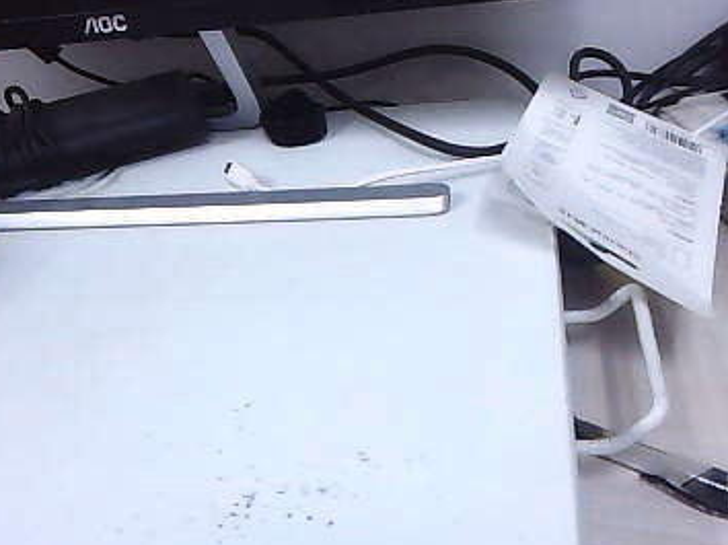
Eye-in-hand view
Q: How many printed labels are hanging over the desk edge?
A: There is one printed label.
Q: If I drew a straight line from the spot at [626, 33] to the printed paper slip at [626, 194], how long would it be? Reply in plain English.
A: The straight-line distance between the spot at [626, 33] and the printed paper slip at [626, 194] is 218 mm.
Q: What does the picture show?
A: A white desk with dark specks on its surface, a long grey and white bar, black cables, a printed paper label and the lower edge of an AOC monitor.
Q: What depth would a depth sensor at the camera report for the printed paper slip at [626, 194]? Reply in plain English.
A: The estimated depth of the printed paper slip at [626, 194] from the camera is 429 mm.
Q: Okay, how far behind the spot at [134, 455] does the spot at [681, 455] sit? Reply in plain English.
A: In this image, the spot at [681, 455] is behind the spot at [134, 455] by roughly 53 mm.
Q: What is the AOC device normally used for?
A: Displaying a computer's screen output.
